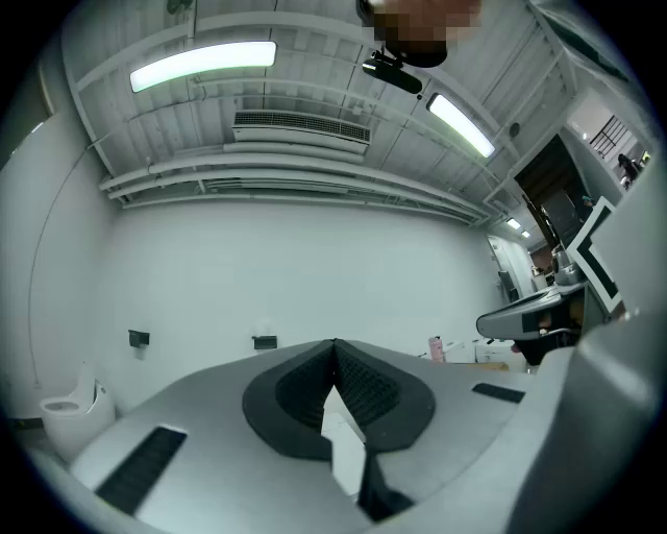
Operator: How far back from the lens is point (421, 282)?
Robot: 1.7 meters
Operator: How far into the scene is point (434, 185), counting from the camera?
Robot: 2.3 meters
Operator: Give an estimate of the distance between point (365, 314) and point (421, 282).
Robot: 0.9 meters
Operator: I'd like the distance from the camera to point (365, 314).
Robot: 1.4 meters
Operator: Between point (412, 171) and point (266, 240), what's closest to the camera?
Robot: point (266, 240)
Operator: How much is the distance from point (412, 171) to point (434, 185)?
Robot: 0.6 meters
